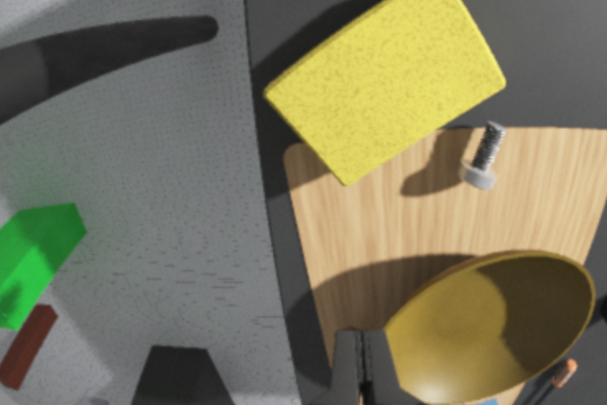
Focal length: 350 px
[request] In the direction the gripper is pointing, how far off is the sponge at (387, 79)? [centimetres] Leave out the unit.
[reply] 8.7
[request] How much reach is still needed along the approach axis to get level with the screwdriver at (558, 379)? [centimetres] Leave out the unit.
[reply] 11.3
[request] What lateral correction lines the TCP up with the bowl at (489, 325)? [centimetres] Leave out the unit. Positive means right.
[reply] +12.7
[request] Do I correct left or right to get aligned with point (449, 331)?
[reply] right
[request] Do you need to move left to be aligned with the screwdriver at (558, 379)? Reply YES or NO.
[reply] NO
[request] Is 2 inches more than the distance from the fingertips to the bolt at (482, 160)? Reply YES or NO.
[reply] NO
